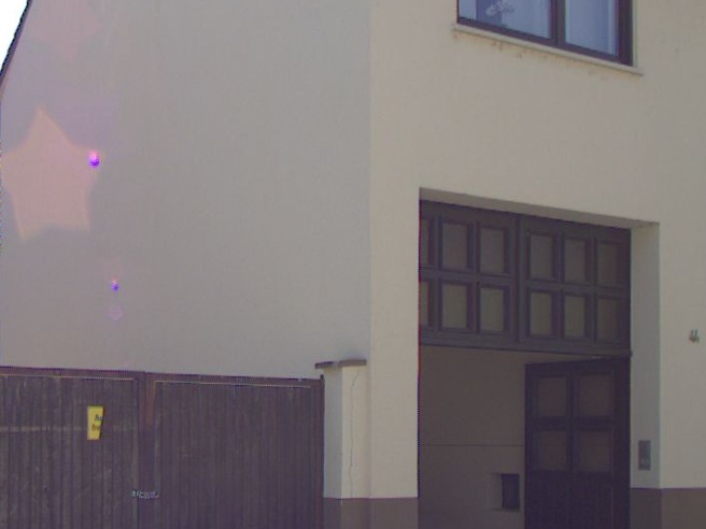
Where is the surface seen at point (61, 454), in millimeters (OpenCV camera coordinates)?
(-2229, 1387, 7869)

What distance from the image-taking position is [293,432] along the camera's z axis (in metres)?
9.21

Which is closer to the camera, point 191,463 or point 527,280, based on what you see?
point 191,463

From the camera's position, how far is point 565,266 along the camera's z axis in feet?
42.8

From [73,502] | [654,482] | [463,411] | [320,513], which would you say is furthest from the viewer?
[463,411]

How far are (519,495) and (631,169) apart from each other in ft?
12.4

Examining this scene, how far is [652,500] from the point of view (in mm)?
11550

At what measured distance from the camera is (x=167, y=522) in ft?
27.6

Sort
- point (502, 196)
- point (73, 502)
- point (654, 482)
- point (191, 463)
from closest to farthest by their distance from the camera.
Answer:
point (73, 502), point (191, 463), point (502, 196), point (654, 482)

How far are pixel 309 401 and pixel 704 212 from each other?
540 cm

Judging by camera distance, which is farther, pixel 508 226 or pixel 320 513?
pixel 508 226

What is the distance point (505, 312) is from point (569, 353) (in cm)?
180

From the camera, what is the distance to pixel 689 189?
12.4 meters

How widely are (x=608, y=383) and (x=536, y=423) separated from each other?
1154mm

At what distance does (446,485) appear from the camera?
14171 mm

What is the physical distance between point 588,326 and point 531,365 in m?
1.34

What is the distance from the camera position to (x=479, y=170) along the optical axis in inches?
412

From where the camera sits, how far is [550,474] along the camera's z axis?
495 inches

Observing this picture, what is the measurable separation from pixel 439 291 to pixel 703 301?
11.5ft

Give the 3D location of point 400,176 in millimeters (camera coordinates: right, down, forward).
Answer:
(378, -724, 9835)

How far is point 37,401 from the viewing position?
25.6 ft

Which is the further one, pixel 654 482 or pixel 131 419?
pixel 654 482

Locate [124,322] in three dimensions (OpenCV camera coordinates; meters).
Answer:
(-2.87, 0.67, 13.15)
